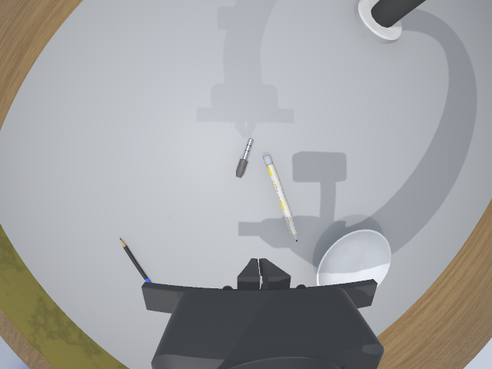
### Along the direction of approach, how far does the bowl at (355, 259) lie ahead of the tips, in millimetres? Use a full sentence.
Ignoring sideways offset, the bowl at (355, 259) is ahead of the fingertips along the gripper's pointing direction by 166 mm.

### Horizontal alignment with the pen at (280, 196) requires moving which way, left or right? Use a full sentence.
In this image, the pen at (280, 196) sits on the gripper's right.

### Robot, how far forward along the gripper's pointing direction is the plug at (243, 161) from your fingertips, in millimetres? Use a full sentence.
The fingertips would draw even with the plug at (243, 161) after a forward move of 160 mm.

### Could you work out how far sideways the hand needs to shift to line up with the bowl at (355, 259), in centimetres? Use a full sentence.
To line the gripper up with the bowl at (355, 259), it needs to move 17.2 cm to the right.

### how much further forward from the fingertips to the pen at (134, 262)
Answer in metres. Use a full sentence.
The approach-axis offset between the TCP and the pen at (134, 262) is 0.166 m.

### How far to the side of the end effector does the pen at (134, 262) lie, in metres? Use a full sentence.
For the fingers to line up with the pen at (134, 262), the hand should shift 0.189 m to the left.

